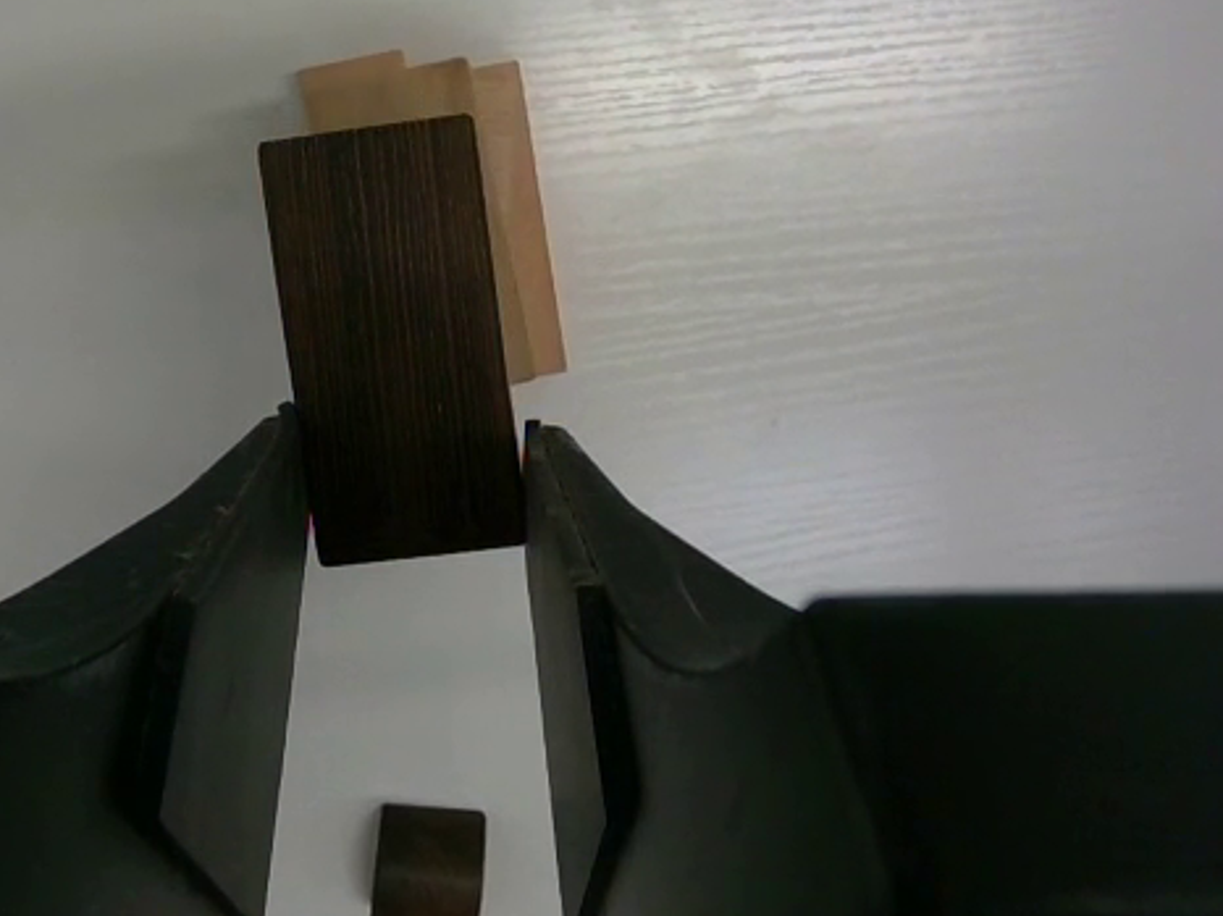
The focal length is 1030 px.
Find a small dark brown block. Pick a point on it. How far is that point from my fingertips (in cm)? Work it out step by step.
Where the fingertips would meet: at (414, 444), depth ≈ 14.9 cm
Small dark brown block: at (431, 851), depth ≈ 28.2 cm
Ahead = object depth - fingertip depth = 28.2 - 14.9 = 13.3 cm
Right of the fingertips ≈ -0.1 cm
Down from the fingertips ≈ 12.9 cm
Straight-line distance = √(ahead² + right² + down²) = √(13.3² + (-0.1)² + 12.9²) = 18.5 cm
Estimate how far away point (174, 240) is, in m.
0.257
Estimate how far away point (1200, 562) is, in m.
0.271
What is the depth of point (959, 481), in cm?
26.8
